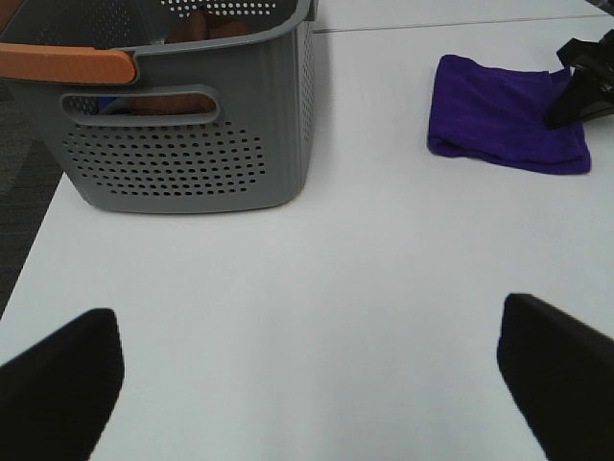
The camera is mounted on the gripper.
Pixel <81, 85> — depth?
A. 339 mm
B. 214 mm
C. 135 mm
A. 339 mm
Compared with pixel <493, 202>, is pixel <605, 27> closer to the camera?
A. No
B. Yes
A. No
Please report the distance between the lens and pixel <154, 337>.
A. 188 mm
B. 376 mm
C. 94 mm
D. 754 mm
B. 376 mm
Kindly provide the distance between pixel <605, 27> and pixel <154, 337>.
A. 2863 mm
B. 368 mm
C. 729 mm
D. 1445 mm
C. 729 mm
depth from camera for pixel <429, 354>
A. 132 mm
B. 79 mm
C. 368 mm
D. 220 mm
C. 368 mm
